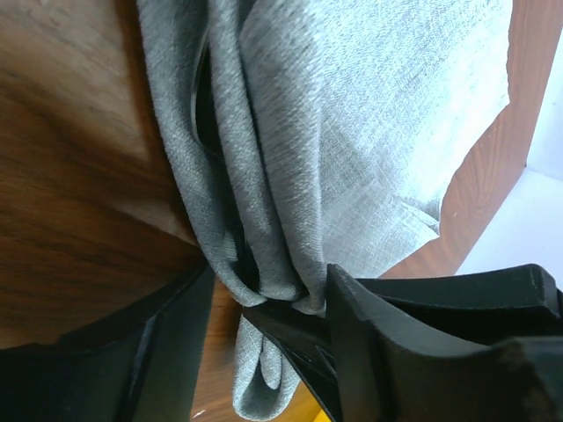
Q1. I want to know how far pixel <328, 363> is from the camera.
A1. Its depth is about 15cm.

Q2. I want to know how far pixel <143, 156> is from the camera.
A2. Its depth is about 11cm.

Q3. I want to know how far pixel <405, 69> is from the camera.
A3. Its depth is about 17cm.

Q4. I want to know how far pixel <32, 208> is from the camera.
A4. Its depth is about 9cm.

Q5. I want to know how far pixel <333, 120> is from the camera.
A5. Its depth is about 15cm.

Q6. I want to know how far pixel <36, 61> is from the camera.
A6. Its depth is about 8cm.

